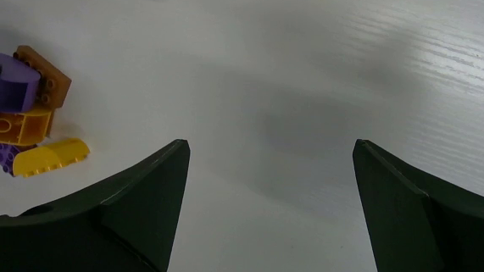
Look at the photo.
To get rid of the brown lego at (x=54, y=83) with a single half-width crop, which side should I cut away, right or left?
left
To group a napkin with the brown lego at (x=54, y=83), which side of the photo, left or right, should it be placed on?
left
